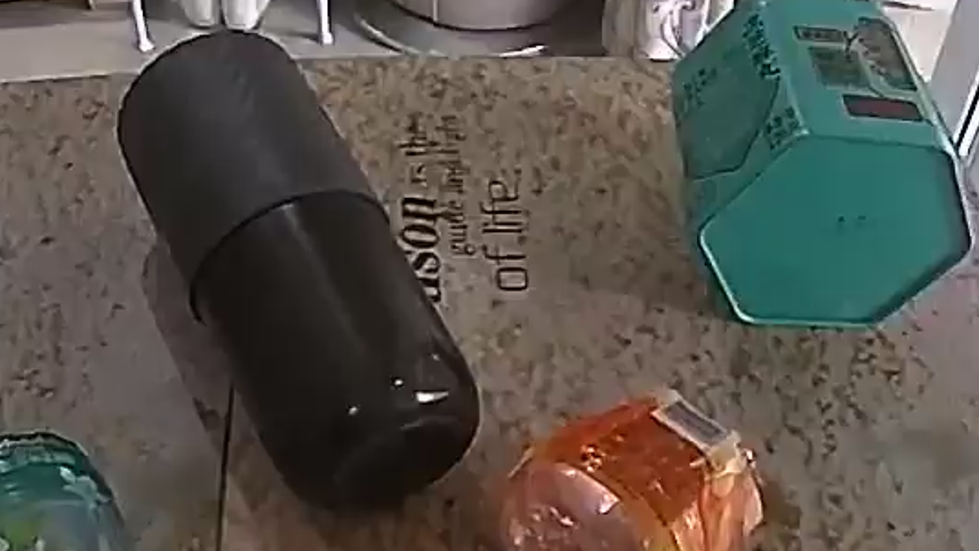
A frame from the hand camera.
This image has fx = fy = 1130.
**Question:** If the image were flipped only top to bottom, which side of the toppled orange jar would the black cylinder located at (348, 374) be on, left or right?
**Answer:** Left

**Question:** If the image were flipped horizontally, which would be further left, the toppled orange jar or the black cylinder located at (348, 374)?
**Answer:** The toppled orange jar

